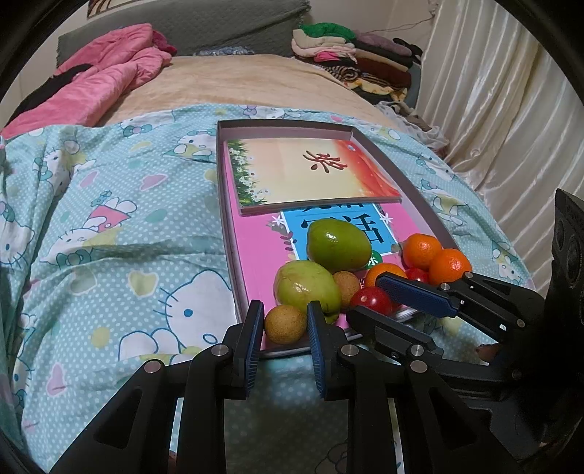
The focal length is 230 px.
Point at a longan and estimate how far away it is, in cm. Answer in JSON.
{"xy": [285, 323], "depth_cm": 12.0}
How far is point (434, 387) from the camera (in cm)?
5.2
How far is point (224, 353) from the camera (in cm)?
7.6
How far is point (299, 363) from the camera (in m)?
0.118
